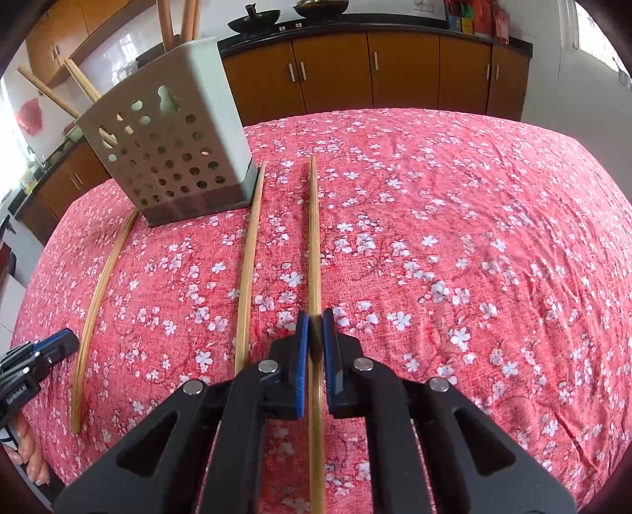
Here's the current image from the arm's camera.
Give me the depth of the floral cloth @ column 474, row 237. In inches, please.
5.8
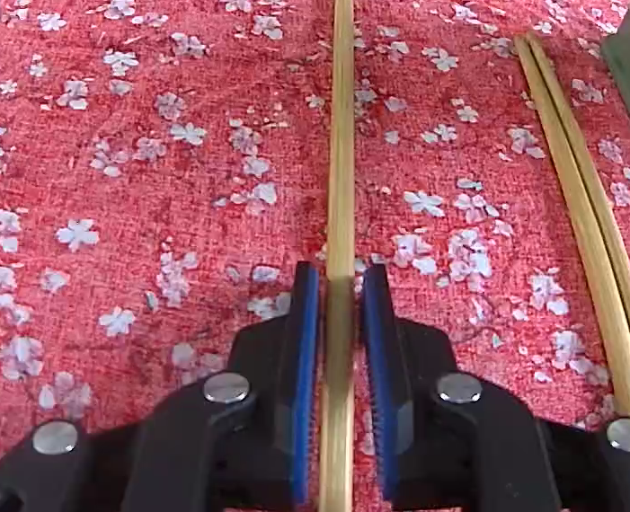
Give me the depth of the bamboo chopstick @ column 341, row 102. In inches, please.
6.2
